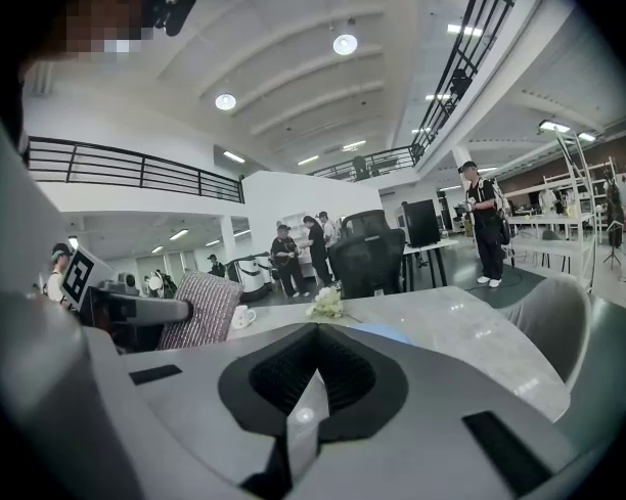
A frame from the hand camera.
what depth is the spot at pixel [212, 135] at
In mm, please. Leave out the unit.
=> 3554
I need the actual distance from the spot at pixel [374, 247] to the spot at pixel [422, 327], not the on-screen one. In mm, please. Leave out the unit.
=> 624
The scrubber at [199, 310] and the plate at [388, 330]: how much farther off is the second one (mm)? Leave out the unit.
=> 228
